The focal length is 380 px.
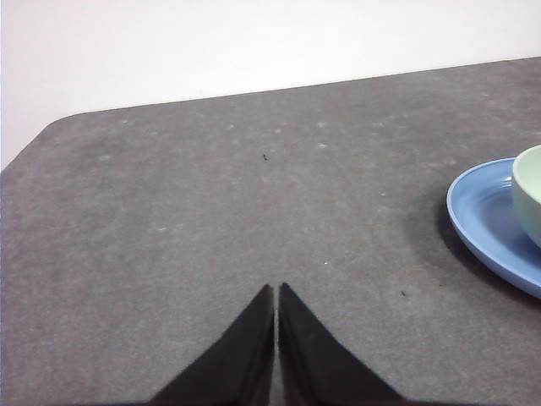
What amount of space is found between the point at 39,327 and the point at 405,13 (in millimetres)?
691

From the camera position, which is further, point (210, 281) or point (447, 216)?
point (447, 216)

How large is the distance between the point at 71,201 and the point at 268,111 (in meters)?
0.320

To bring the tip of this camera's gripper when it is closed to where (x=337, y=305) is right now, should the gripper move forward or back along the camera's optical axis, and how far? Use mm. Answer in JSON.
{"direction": "forward", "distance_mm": 146}

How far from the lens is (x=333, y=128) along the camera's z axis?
535mm

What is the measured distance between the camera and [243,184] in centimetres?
42.2

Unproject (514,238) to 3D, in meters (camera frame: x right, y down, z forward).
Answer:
(0.191, 0.028, 0.310)

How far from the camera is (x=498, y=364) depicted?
22.3 cm

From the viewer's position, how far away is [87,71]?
63.4 cm

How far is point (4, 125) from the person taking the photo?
0.655 meters

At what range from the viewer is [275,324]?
0.517 feet

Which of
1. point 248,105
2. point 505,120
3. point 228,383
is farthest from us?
point 248,105

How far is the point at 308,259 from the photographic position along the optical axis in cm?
31.2

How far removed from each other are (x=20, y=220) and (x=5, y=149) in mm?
375

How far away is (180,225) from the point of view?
36.4 centimetres

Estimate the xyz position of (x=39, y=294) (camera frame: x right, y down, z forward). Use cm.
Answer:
(-18.5, 7.1, 30.0)

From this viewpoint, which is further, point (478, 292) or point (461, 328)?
point (478, 292)

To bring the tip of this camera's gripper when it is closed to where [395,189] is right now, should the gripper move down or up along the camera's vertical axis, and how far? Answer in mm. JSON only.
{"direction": "up", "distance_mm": 44}

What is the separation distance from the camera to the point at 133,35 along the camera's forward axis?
617 millimetres

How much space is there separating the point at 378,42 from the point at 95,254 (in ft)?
1.923

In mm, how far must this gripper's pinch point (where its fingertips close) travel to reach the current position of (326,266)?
184

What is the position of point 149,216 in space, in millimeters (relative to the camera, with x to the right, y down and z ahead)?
(-127, 13, 383)

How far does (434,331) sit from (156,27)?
0.594 m

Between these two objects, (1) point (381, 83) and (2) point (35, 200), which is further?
(1) point (381, 83)

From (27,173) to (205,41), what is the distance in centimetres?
33.9

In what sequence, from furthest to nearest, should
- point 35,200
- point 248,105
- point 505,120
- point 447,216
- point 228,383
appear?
point 248,105 > point 505,120 > point 35,200 > point 447,216 > point 228,383

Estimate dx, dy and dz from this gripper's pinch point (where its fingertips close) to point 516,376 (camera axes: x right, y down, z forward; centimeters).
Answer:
(13.3, 6.8, 9.2)
